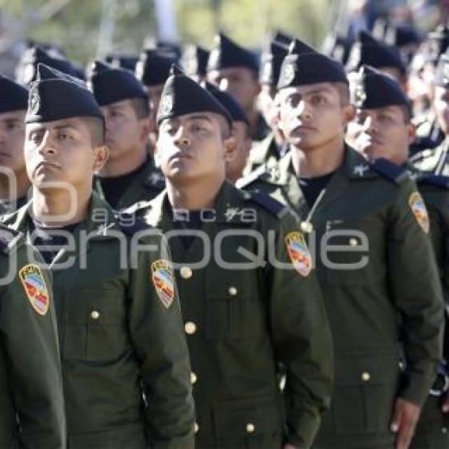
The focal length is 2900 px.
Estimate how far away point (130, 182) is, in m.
15.031
